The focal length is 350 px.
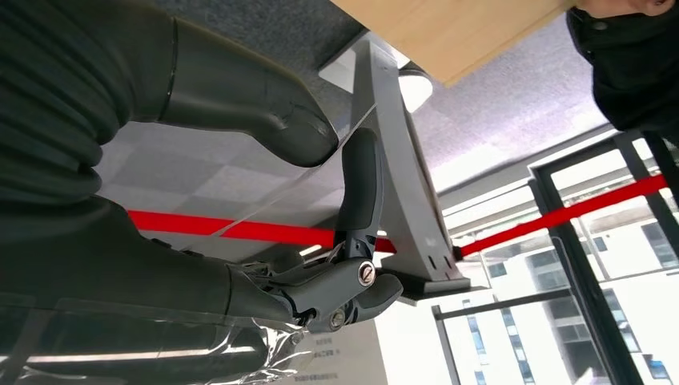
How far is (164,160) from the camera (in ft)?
7.025

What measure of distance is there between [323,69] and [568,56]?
59.10 inches

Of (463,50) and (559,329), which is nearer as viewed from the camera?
(463,50)

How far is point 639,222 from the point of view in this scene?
2.967m

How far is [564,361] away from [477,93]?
2749mm

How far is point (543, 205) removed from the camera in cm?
350.5

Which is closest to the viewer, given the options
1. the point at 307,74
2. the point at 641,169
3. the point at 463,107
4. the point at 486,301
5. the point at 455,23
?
the point at 455,23

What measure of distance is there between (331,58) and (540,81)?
4.825 feet

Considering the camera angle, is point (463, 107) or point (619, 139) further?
point (619, 139)

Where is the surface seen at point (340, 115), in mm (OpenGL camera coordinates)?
(13, 482, -2031)

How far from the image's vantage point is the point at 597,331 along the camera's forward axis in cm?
288.7

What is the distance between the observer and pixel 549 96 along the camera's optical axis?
2382 mm

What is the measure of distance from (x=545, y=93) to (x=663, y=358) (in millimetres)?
2290

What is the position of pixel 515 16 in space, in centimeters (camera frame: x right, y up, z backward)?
(22.5, 23.0, -43.5)

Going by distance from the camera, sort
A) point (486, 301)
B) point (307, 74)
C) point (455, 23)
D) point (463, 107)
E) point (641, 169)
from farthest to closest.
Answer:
point (486, 301), point (641, 169), point (463, 107), point (307, 74), point (455, 23)

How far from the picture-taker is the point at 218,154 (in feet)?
7.228

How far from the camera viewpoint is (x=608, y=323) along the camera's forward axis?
2866 millimetres

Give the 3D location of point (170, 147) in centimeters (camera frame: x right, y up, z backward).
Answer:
(-99.3, 29.4, -202.4)

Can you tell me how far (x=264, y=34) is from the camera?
4.511 feet

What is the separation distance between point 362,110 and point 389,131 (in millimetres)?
142

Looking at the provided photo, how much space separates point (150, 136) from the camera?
1890mm

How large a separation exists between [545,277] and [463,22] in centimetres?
376.2

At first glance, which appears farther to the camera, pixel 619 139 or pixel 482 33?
pixel 619 139
